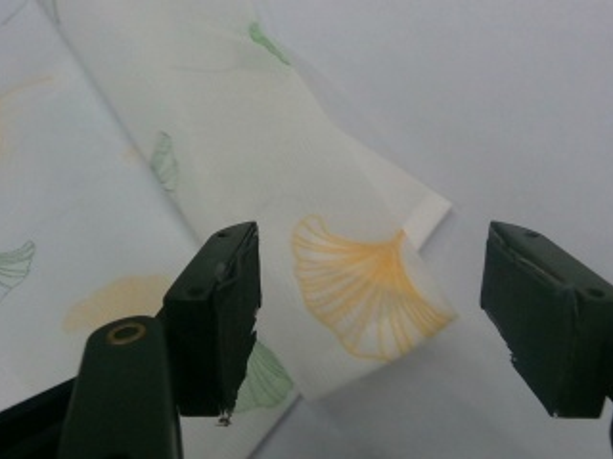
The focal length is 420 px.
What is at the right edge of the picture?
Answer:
A dark gripper jaw
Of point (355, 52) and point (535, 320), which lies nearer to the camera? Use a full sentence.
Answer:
The nearer to the camera, of point (355, 52) and point (535, 320), is point (535, 320).
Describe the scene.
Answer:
Thin white tissue or cloth printed with yellow and green leaf shapes lies on a plain pale surface. Part of it is folded into a strip whose end lies between two dark gripper jaws.
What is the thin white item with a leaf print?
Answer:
A tissue, napkin or thin cloth
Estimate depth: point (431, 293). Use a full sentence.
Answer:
The distance from the camera to point (431, 293) is 157 mm.
